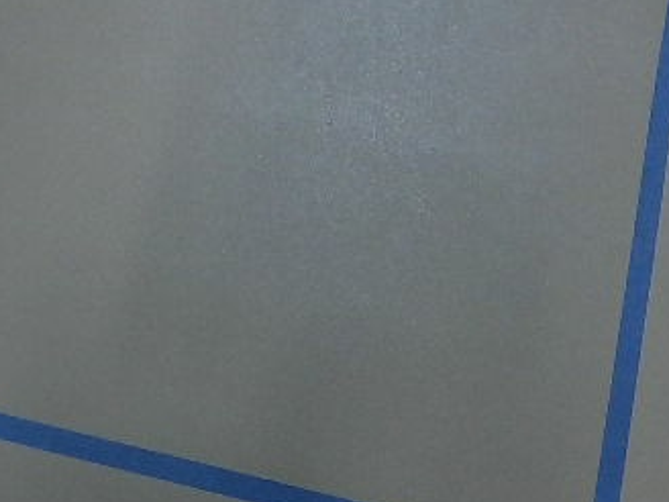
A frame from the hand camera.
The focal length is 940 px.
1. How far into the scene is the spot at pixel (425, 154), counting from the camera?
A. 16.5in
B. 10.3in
A
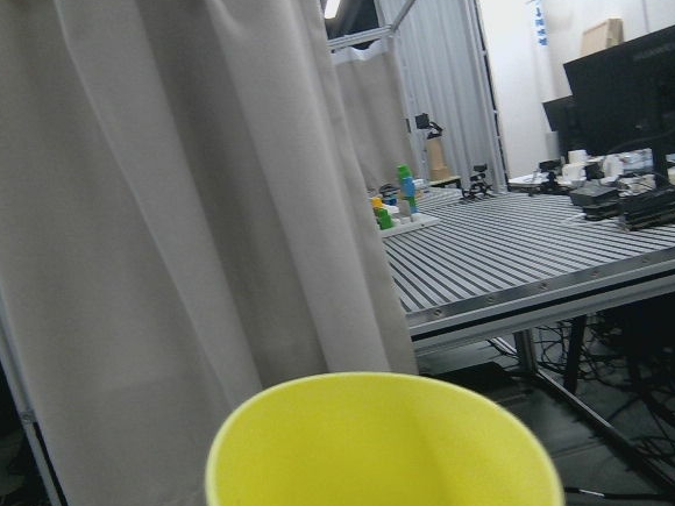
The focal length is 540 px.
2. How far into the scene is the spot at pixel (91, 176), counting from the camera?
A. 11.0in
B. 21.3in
B
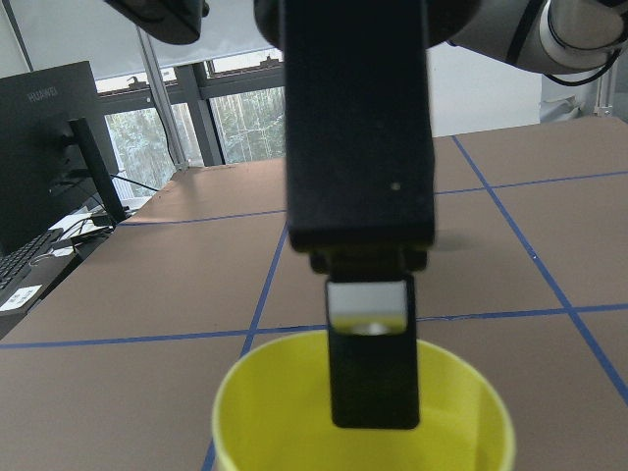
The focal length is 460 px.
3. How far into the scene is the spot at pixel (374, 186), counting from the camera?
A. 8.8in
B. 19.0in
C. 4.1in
C
